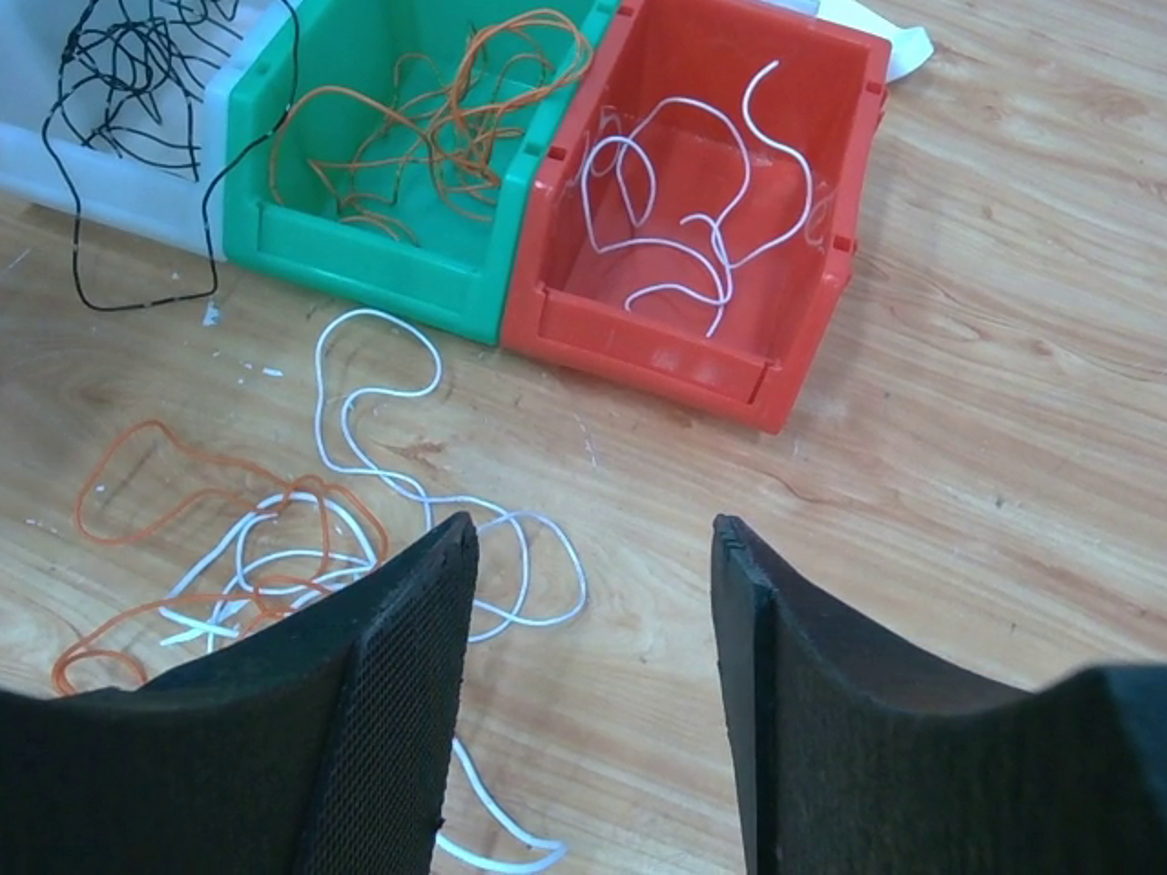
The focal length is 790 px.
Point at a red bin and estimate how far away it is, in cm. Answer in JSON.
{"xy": [722, 53], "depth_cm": 36.0}
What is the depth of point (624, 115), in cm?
35.8
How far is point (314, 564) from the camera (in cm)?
30.1
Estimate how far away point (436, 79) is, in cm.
40.2
